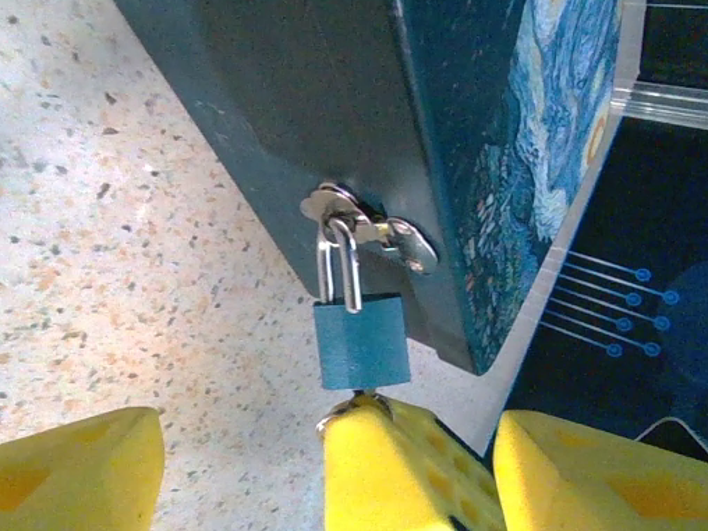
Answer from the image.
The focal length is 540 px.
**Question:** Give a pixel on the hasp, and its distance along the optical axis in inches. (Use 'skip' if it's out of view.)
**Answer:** <402, 236>, 5 inches

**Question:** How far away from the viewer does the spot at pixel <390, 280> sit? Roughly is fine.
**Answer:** 6 inches

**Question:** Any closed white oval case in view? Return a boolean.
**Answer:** false

